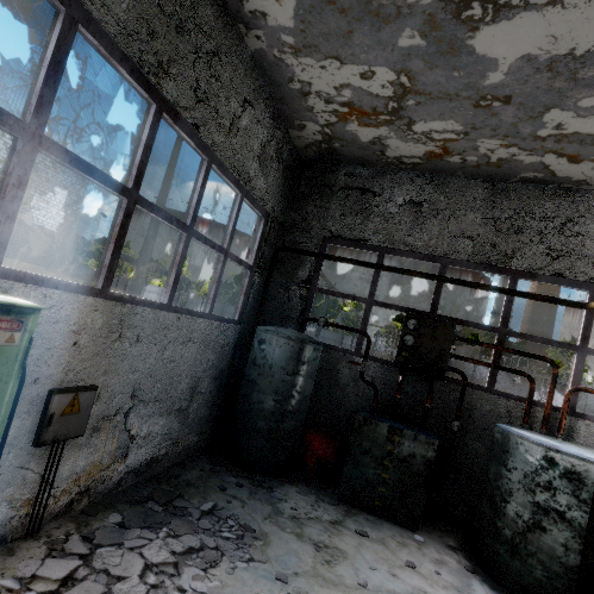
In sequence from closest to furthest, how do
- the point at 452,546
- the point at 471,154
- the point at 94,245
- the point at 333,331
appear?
the point at 452,546
the point at 471,154
the point at 333,331
the point at 94,245

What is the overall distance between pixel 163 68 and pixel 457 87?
4230 millimetres

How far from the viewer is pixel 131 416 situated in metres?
5.13

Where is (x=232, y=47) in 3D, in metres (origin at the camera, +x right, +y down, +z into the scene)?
(-0.96, -3.66, 5.47)

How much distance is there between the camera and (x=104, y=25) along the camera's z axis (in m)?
3.40

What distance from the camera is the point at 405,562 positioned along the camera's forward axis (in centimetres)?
563

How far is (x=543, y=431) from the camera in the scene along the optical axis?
7182mm

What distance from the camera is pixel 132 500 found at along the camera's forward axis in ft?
16.7

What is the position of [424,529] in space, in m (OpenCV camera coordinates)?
(2.23, 4.12, 7.02)

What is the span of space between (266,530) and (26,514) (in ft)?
9.94

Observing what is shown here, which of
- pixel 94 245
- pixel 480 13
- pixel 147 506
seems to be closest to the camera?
pixel 480 13

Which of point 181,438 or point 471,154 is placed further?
point 471,154

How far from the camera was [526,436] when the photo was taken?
6247 mm

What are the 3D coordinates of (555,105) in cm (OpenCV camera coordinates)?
(369, -277, 576)

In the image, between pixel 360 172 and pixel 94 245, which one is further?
pixel 94 245

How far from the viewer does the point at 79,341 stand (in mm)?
3949

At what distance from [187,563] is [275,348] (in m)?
3.81

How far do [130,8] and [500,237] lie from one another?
7.43 meters

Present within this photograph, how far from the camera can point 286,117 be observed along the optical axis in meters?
7.65

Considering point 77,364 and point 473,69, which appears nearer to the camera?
point 77,364

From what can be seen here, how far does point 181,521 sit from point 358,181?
750cm

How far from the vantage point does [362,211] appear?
8803 millimetres

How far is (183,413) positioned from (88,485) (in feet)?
6.75
